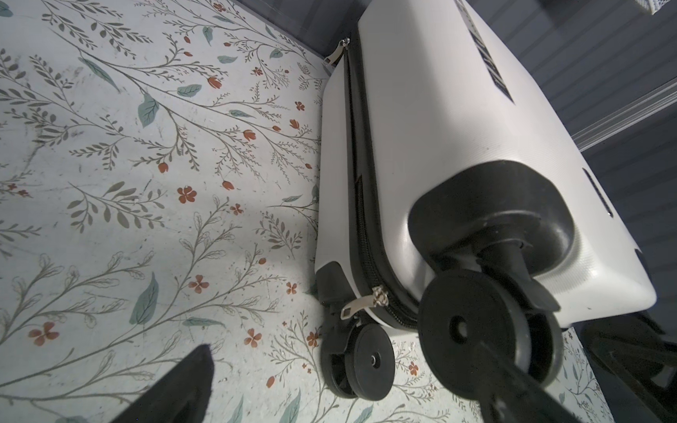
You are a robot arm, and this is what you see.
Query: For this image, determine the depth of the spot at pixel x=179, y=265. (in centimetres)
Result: ~22.1 cm
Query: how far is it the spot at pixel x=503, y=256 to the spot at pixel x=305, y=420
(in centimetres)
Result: ~20.4 cm
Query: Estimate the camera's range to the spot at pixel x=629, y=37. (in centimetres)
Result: ~50.7 cm
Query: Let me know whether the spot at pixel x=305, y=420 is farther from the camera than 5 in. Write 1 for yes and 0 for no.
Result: 1
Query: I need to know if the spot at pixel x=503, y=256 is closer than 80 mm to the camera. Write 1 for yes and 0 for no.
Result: 0
